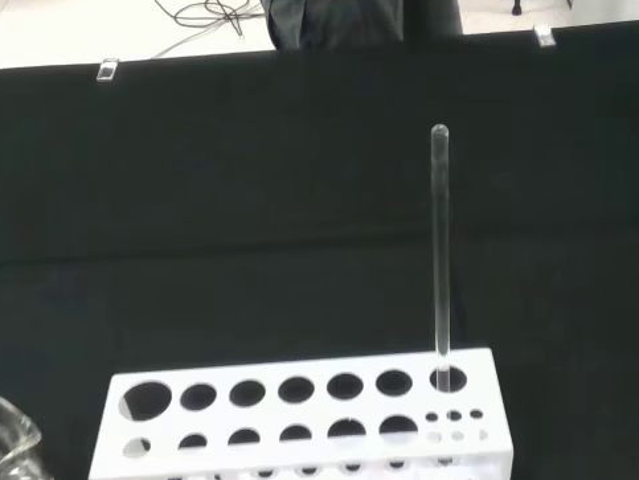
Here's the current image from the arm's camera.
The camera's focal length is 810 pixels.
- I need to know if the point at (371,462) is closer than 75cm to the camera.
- Yes
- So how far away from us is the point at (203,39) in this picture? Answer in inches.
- The camera is 100.2in from the point at (203,39).
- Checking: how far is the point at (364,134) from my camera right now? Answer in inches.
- Depth: 32.1in.
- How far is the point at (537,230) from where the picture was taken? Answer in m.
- That's 0.688m.
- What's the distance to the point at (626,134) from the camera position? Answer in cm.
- Roughly 78.1cm from the viewpoint.
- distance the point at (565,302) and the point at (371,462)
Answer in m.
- I'd say 0.261m.
